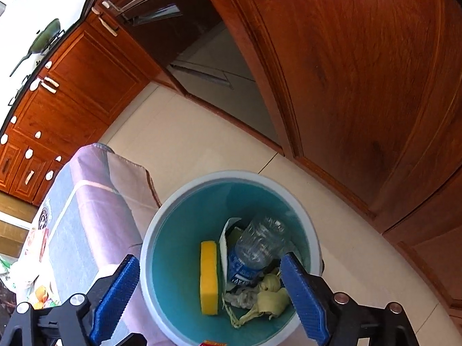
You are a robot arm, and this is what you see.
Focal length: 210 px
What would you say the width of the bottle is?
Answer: My estimate is 2.4in.
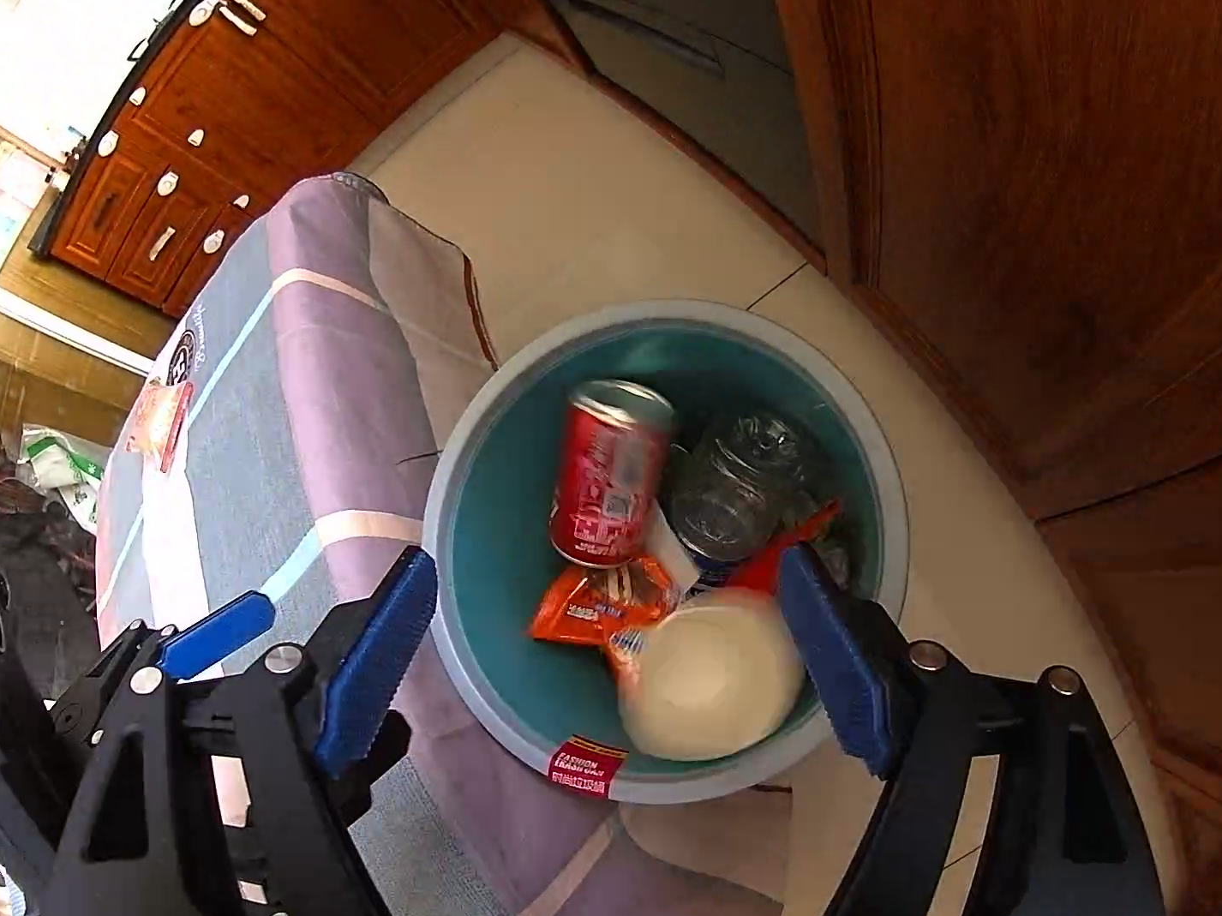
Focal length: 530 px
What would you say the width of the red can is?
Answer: My estimate is 2.2in.
